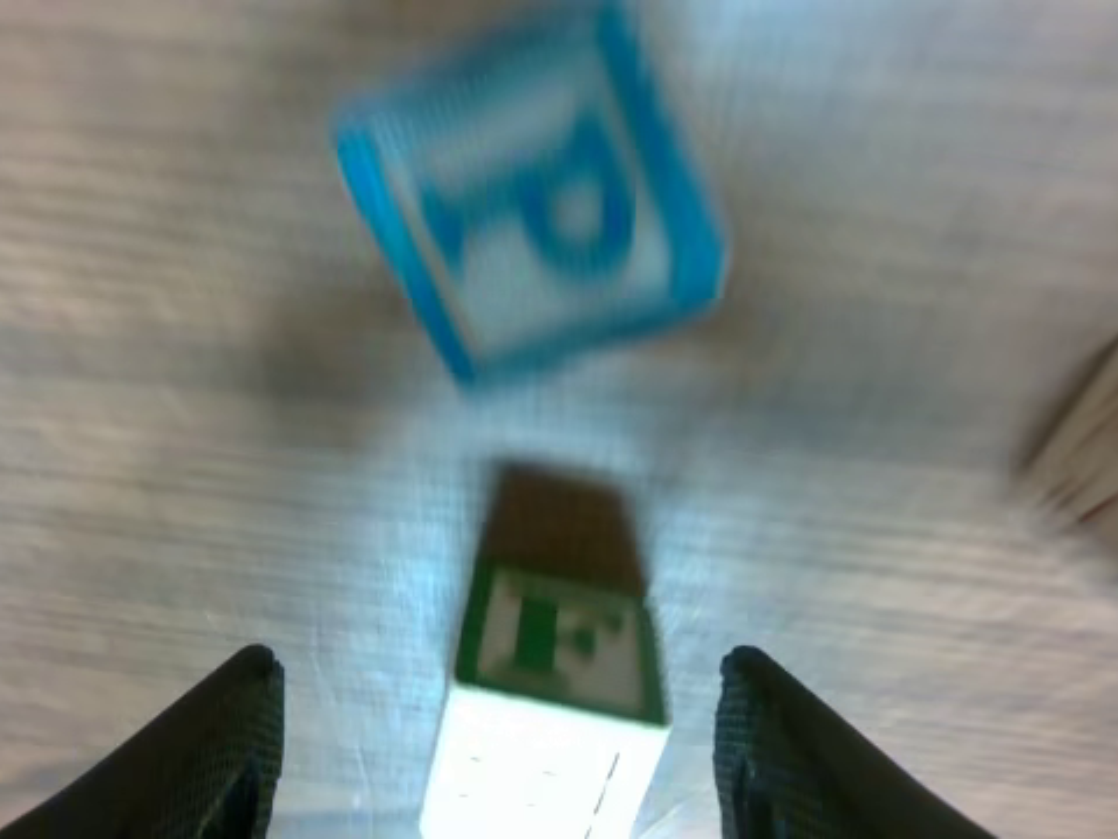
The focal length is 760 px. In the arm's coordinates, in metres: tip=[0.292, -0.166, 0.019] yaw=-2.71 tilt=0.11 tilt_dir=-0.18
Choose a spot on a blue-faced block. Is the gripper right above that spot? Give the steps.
Blue-faced block: at (515, 161)
Spot straight below the gripper: (482, 688)
Gap right in the image: about 0.002 m
Gap up in the image: about 0.063 m
Image right, in the arm's axes = (cos(yaw), sin(yaw)) = (cos(-2.71), sin(-2.71)) = (-0.908, -0.418)
Image up, in the arm's axes = (-sin(yaw), cos(yaw)) = (0.418, -0.908)
Move = gap right * image right + gap up * image up = 0.002 * (-0.908, -0.418) + 0.063 * (0.418, -0.908) = (0.025, -0.058) m
Target = tip + move = (0.292, -0.166) + (0.025, -0.058) = (0.317, -0.224) m
Length of the move = sqrt(0.025^2 + (-0.058)^2) = 0.063 m
Lined up (within 0.02 m)? 0.063 >= 0.02, so no
